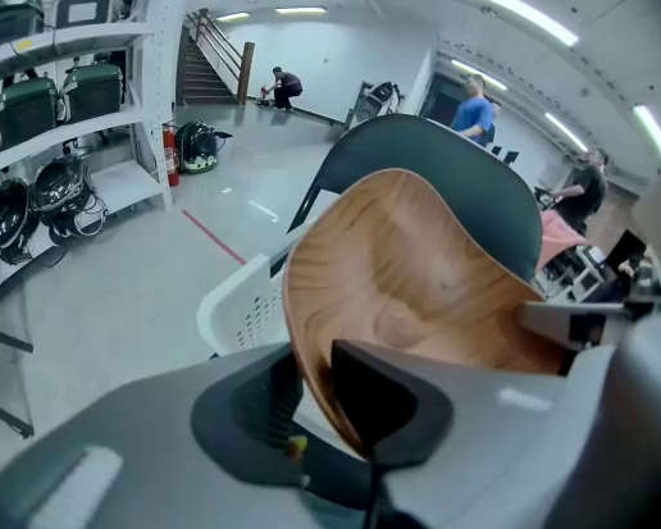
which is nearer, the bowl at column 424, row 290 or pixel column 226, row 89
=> When the bowl at column 424, row 290 and pixel column 226, row 89 are compared by distance to the camera, the closer is the bowl at column 424, row 290.
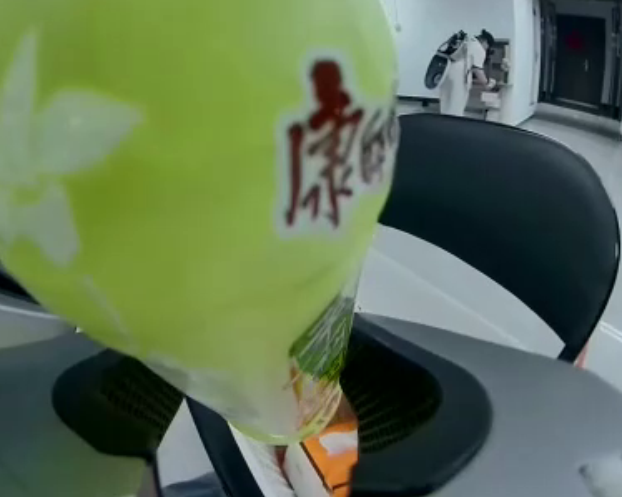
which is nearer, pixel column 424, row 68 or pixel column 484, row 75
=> When pixel column 424, row 68 and pixel column 484, row 75 are compared by distance to the camera, the closer is pixel column 484, row 75.
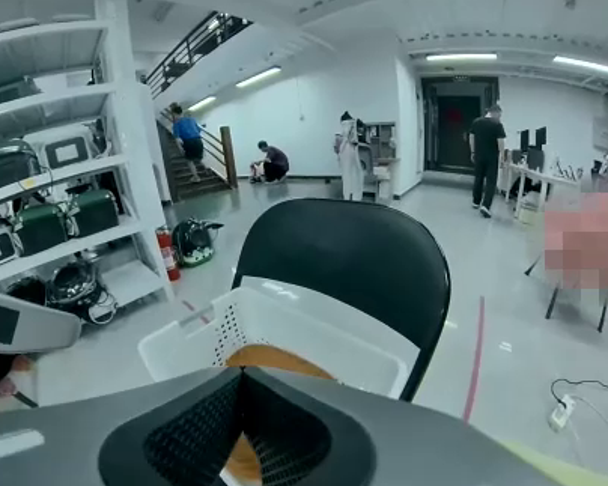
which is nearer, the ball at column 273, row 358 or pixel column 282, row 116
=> When the ball at column 273, row 358 and pixel column 282, row 116 are compared by distance to the camera, the closer is the ball at column 273, row 358.
